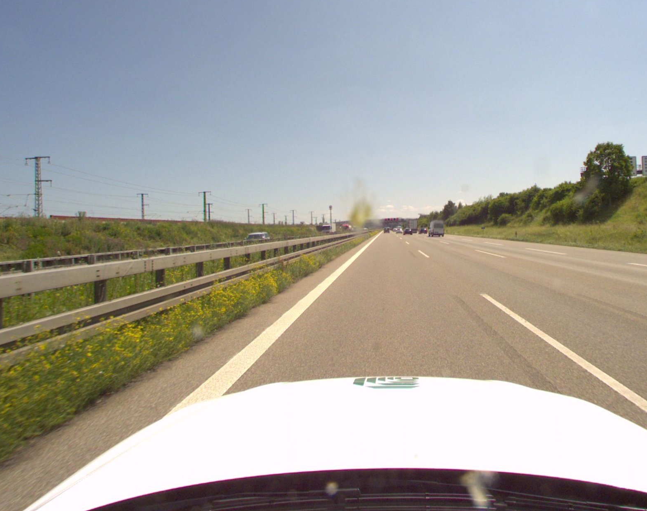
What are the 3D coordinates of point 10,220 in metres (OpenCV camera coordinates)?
(-24.22, -2.86, 35.40)

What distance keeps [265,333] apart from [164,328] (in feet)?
4.64

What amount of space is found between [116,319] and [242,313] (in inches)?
105

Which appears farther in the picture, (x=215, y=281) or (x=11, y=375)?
(x=215, y=281)

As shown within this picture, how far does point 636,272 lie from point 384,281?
26.9ft

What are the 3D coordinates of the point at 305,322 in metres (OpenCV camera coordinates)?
(-0.24, 1.09, 6.85)

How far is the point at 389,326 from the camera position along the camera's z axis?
20.7 feet

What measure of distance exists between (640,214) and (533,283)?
36429 millimetres

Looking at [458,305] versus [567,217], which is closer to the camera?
[458,305]

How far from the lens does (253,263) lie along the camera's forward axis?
991 centimetres

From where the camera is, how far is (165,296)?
6157 mm

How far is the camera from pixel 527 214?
64117 millimetres

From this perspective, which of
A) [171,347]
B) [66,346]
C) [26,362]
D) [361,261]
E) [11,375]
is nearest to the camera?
[11,375]

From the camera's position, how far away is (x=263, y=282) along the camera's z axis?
9.21 meters

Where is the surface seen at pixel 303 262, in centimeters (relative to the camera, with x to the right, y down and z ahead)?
(-56, 20, 1301)

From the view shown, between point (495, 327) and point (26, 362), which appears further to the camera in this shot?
point (495, 327)

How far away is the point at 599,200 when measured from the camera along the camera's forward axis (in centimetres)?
4539

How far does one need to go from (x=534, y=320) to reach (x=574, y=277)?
6229 mm

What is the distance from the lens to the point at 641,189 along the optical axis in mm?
39629

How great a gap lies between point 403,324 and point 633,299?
5.05 m

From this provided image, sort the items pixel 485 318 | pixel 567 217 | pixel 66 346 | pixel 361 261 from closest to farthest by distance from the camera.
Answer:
pixel 66 346, pixel 485 318, pixel 361 261, pixel 567 217

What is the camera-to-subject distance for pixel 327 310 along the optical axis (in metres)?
7.64

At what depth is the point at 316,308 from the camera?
7927 millimetres
